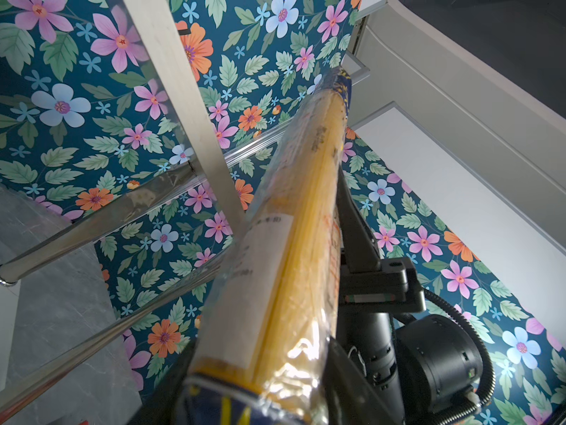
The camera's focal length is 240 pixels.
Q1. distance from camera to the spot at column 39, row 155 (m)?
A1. 0.453

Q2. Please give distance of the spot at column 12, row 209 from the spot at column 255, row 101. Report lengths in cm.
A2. 61.2

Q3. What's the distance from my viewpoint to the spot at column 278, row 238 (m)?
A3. 0.084

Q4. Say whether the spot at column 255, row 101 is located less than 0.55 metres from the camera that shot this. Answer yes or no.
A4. no

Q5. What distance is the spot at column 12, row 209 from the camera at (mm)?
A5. 415

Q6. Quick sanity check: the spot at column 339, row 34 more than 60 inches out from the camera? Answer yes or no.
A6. no

